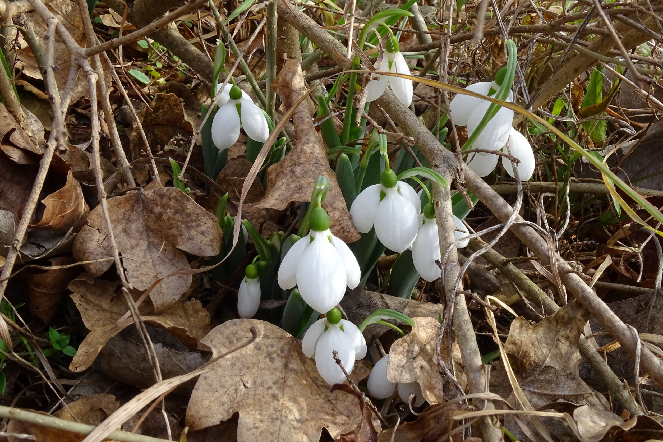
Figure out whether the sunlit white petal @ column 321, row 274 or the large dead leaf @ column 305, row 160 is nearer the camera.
the sunlit white petal
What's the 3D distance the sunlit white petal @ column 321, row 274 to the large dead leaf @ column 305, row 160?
roughly 6.4 centimeters
